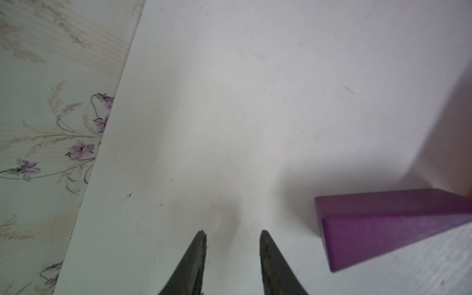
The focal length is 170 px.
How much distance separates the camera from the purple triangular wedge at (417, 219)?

approximately 6.7 centimeters

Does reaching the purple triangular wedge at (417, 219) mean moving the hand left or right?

right

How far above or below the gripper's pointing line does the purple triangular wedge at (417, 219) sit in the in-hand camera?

3.2 centimeters up

